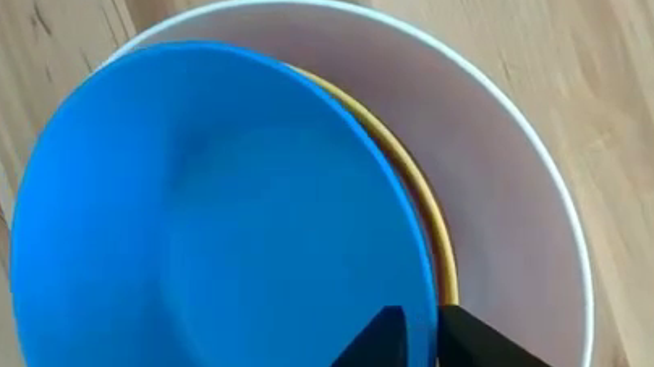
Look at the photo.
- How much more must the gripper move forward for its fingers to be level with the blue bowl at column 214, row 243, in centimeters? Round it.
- 5 cm
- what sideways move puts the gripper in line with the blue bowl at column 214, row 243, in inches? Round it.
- left by 2 in
